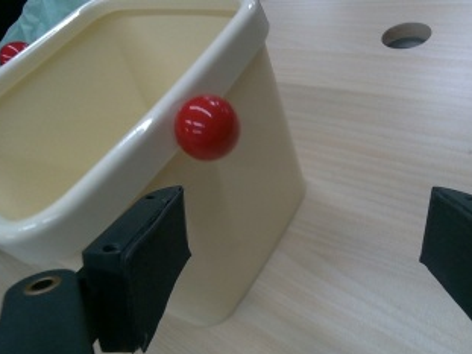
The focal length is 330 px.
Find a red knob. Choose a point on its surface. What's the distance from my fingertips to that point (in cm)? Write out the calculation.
Where the fingertips would meet: at (300, 201), depth ≈ 11.2 cm
Red knob: at (205, 125), depth ≈ 12.3 cm
Forward = object depth − fingertip depth = 12.3 − 11.2 = 1.1 cm
Right of the fingertips ≈ -3.4 cm
Down from the fingertips ≈ -2.8 cm
Distance = √(forward² + right² + down²) = √(1.1² + (-3.4)² + (-2.8)²) = 4.5 cm
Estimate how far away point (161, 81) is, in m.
0.257
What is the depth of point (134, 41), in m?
0.237
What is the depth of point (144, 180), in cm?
12.8
